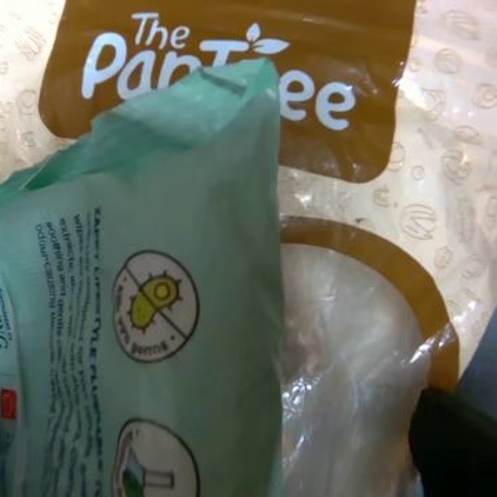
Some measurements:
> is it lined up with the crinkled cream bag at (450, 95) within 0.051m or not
No
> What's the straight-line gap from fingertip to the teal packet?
0.035m
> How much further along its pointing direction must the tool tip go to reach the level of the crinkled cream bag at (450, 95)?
0.028m
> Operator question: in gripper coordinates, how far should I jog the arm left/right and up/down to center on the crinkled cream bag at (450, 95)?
0.055m right and 0.060m up
